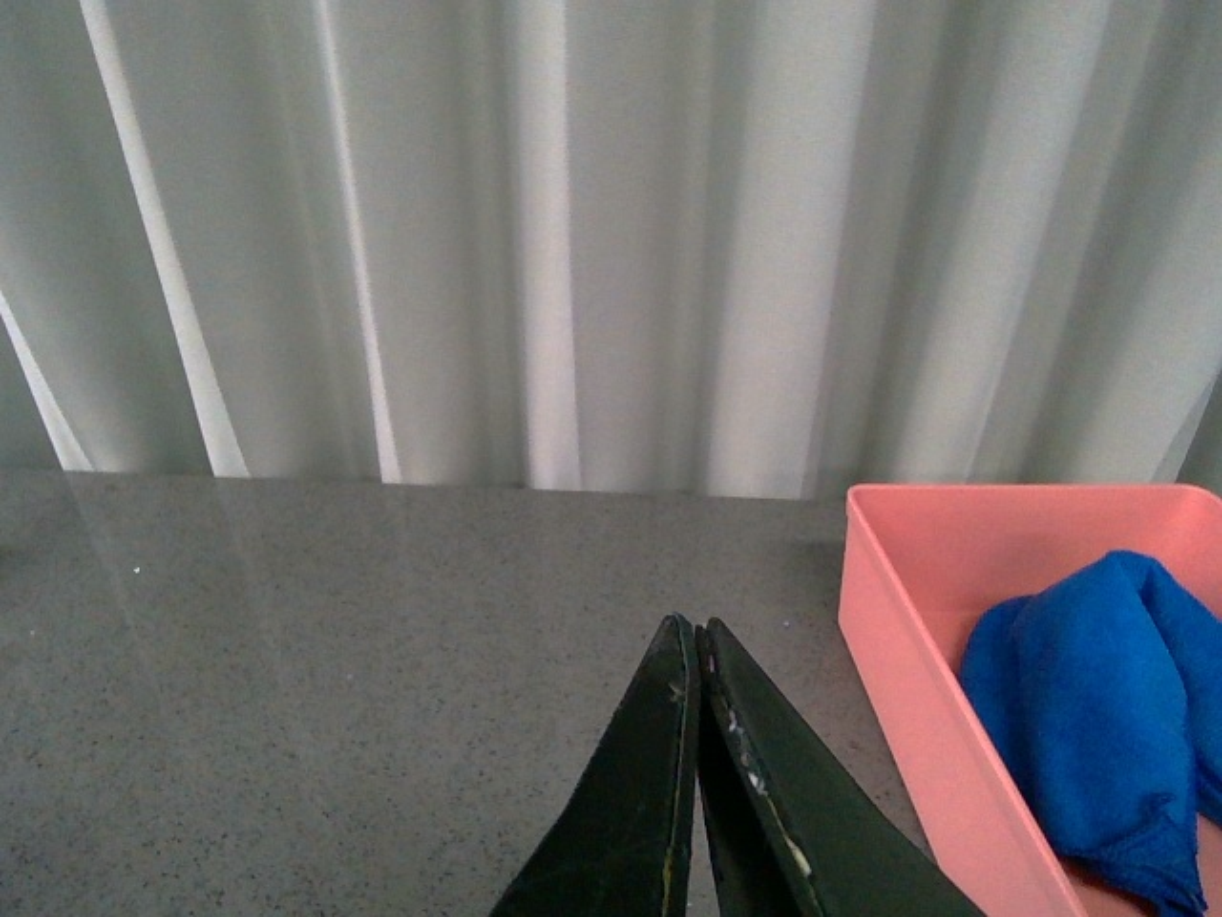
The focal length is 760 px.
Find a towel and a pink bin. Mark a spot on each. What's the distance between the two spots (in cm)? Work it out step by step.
Towel: pixel (1098, 717), depth ≈ 37.5 cm
Pink bin: pixel (917, 660), depth ≈ 38.6 cm
Gap across the image ≈ 9.1 cm
Depth gap = 38.6 − 37.5 = 1.1 cm
Distance = √(gap across the image² + depth gap²) = √(9.1² + 1.1²) = 9.2 cm
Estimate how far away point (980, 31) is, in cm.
51.5
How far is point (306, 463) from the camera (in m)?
0.730
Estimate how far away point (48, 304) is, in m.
0.638
